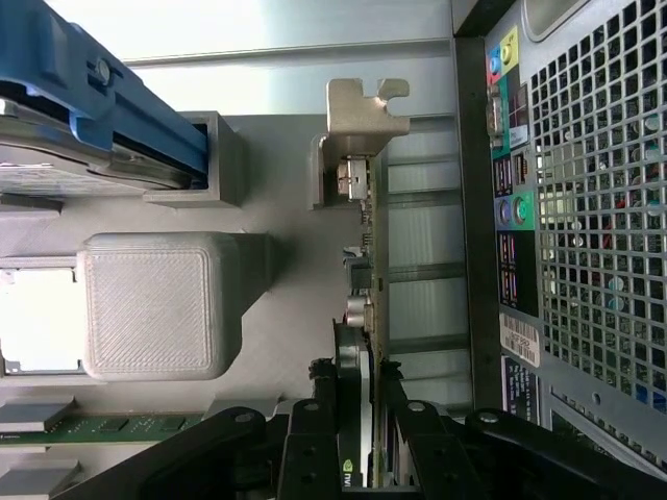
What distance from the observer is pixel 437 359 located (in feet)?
0.744

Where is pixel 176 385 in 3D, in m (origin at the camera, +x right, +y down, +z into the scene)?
(-0.083, 0.070, 0.218)

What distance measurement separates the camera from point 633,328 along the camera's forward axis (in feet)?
0.386

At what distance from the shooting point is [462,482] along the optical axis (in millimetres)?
72

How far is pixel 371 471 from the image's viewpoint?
14.5 centimetres

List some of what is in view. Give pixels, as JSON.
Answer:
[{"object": "gpu", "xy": [366, 260]}]

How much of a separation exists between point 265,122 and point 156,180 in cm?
7.9

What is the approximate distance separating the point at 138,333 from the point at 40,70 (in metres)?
0.048

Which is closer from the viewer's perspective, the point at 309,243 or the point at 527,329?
the point at 527,329

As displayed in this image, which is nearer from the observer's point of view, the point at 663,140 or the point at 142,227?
the point at 663,140

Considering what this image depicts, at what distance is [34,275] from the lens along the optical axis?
0.199 m

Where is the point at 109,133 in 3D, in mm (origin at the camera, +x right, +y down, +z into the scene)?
(-53, -29, 97)

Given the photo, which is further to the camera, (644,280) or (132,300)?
(644,280)

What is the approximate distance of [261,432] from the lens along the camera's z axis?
0.318ft

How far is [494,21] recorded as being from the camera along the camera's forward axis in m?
0.185

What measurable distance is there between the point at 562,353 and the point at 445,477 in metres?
0.106

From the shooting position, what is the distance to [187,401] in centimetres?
21.9

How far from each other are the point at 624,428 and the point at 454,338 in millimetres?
104
